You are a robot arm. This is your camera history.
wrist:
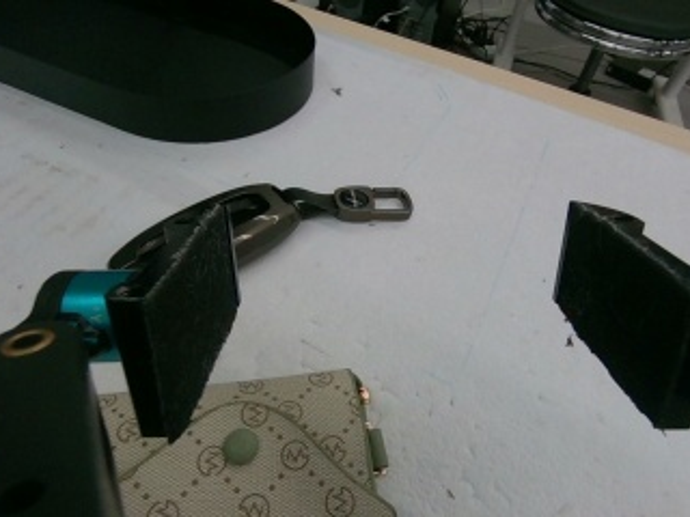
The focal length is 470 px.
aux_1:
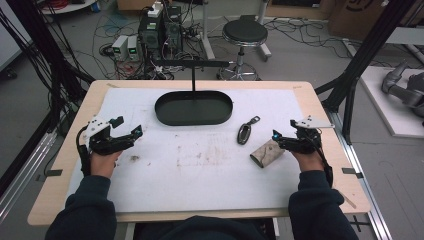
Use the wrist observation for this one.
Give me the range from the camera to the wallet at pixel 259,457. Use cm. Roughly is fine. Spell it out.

fourteen centimetres

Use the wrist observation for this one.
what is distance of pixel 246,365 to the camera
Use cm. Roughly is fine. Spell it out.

nineteen centimetres

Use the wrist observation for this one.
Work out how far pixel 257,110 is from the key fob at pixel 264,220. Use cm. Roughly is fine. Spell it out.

nine centimetres

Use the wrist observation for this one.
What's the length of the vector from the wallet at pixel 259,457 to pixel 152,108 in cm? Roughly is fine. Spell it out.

twenty-one centimetres

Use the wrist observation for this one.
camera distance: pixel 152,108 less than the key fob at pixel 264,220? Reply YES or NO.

NO

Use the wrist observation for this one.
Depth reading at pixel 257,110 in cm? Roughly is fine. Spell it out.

twenty-eight centimetres

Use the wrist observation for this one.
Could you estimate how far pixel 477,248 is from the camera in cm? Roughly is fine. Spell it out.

twenty-four centimetres

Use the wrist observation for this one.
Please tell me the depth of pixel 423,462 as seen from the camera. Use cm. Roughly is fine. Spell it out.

seventeen centimetres

